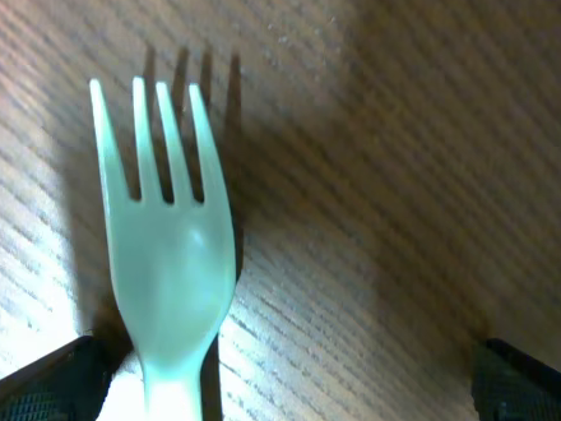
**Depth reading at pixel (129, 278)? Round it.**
8 centimeters

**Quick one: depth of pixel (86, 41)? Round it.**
7 centimeters

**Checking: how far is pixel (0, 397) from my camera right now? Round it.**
7 centimeters

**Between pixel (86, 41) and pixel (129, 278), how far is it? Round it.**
5 centimeters

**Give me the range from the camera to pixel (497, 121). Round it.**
8 centimeters

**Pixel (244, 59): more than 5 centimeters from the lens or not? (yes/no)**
yes

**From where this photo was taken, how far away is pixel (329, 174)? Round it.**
8 centimeters

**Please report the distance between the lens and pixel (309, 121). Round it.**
8 centimeters

